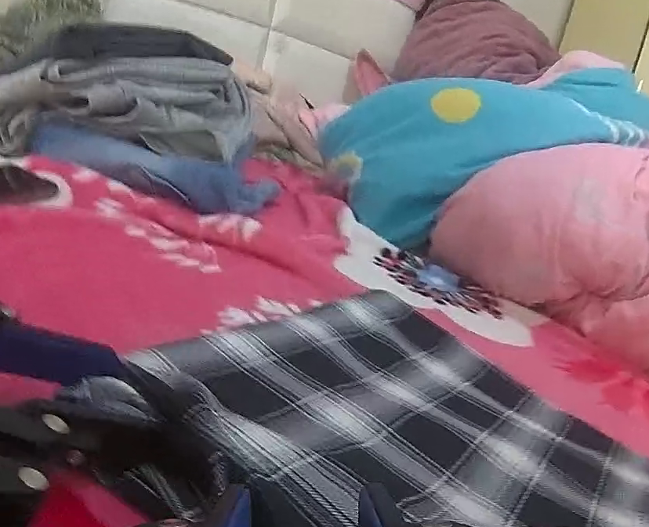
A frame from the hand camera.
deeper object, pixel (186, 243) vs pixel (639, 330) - Pixel (639, 330).
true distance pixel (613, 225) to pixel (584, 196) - 40 millimeters.
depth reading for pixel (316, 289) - 435 millimeters.
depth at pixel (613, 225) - 521 millimeters.
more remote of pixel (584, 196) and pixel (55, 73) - Pixel (584, 196).
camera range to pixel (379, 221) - 621 millimeters.
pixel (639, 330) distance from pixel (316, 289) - 316 millimeters.
